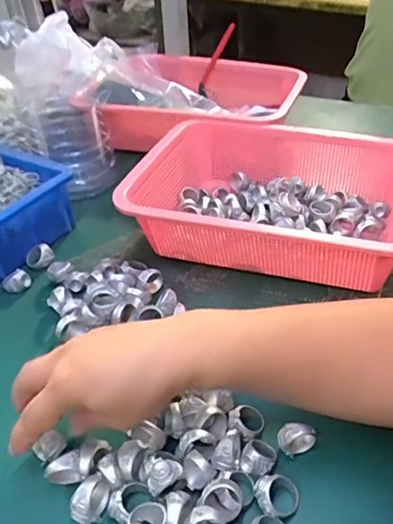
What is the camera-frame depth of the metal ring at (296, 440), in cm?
35.6
